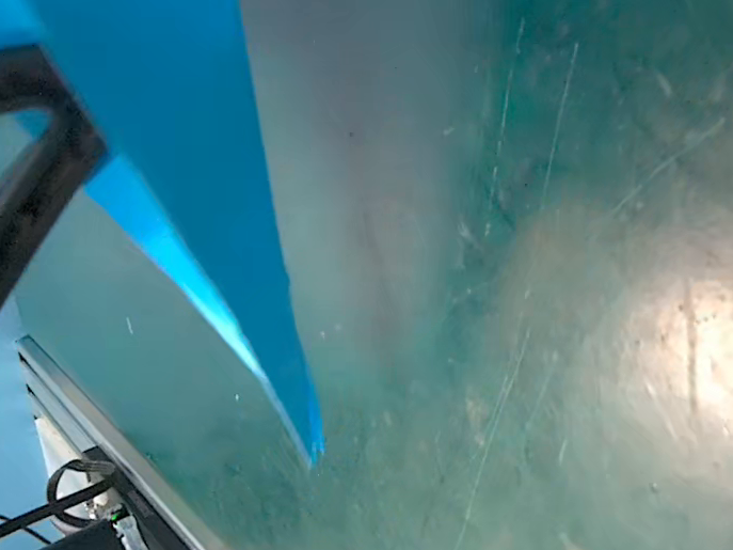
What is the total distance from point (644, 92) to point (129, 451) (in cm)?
47.0

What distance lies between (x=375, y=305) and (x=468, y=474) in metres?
0.05

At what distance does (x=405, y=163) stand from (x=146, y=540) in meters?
0.38

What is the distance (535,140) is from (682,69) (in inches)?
1.52

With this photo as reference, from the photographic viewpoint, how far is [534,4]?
0.444ft

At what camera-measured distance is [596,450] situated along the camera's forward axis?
6.00 inches

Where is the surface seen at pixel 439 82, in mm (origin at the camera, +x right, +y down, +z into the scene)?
(18, -42, 166)

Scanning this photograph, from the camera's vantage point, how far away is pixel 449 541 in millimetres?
215

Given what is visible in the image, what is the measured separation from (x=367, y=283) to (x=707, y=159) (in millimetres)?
122

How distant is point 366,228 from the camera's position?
21.1 cm

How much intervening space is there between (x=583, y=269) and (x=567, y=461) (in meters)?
0.05

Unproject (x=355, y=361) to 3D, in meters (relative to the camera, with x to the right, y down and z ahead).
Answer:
(0.000, 0.025, 0.236)

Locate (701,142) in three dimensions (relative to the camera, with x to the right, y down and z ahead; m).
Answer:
(0.057, -0.021, 0.111)

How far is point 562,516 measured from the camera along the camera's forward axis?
168mm

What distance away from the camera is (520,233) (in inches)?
6.12

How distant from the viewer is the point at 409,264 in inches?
7.72

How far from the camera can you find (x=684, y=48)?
0.11 m

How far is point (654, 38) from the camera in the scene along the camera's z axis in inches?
4.47
